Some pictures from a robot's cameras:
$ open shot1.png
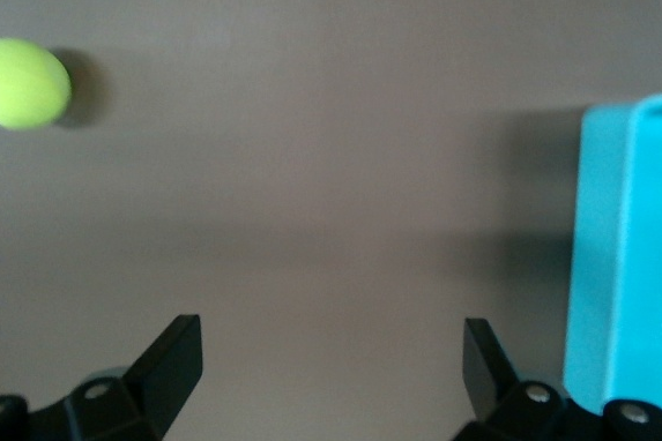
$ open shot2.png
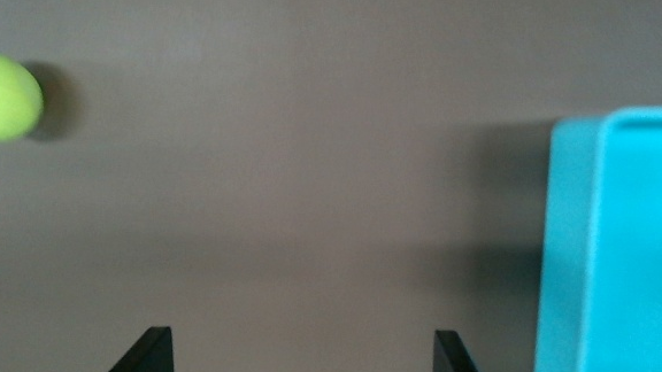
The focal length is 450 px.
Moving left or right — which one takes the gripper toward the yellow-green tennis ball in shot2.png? left
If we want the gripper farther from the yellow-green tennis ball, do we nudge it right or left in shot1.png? right
